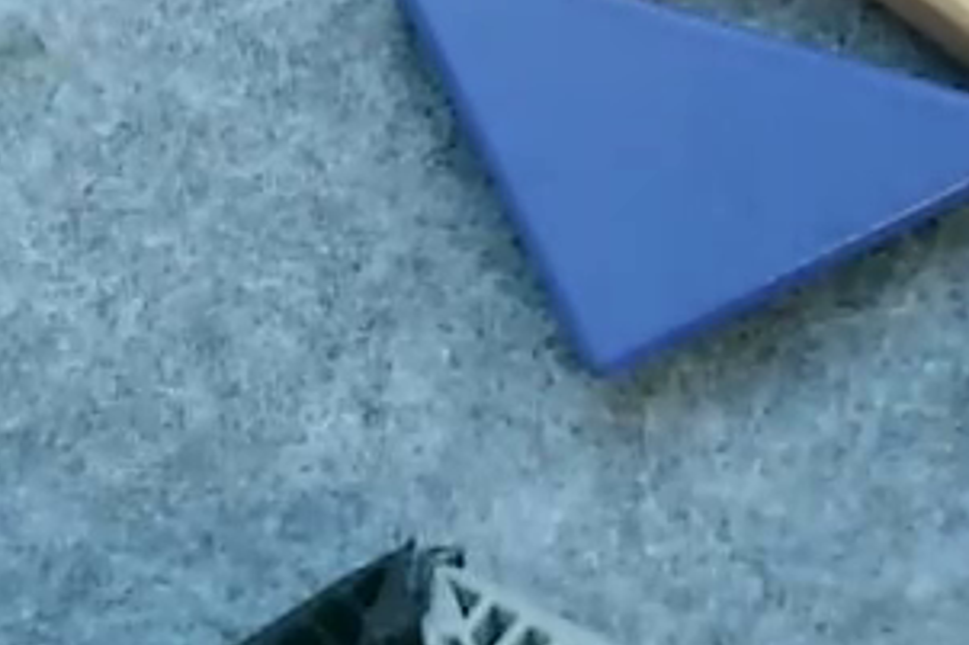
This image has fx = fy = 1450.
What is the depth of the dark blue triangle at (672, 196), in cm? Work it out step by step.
Real span ~ 3.1 cm
Opposite edges: (622, 367), (724, 23)
Span in the image = sqrt((724 - 622)**2 + (367 - 23)**2) = 359 px
Depth = focal length * real span / span in the image = 1450 * 3.1 / 359 = 12.5 cm
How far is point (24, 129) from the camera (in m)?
0.143
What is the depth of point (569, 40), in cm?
12.8
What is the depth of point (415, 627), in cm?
11.8
